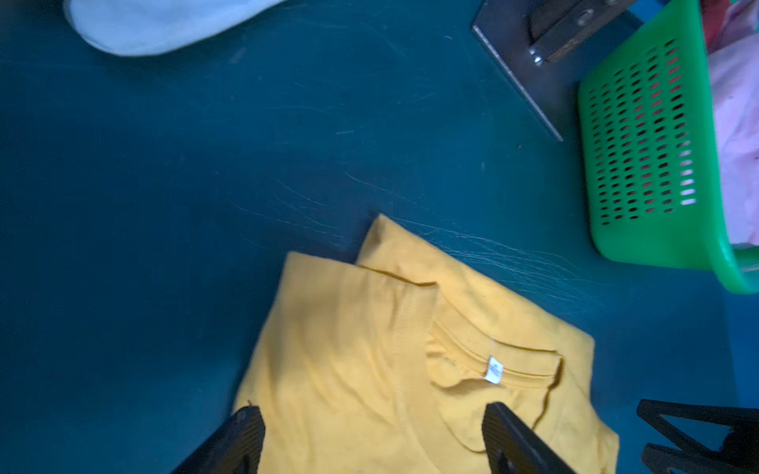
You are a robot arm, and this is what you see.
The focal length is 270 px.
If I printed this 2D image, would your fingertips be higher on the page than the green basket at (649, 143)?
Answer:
no
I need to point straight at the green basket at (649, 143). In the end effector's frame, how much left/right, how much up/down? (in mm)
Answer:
228 millimetres to the right and 62 millimetres up
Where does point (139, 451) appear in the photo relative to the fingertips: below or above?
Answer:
below
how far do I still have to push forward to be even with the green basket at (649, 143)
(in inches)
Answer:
approx. 6.7 inches
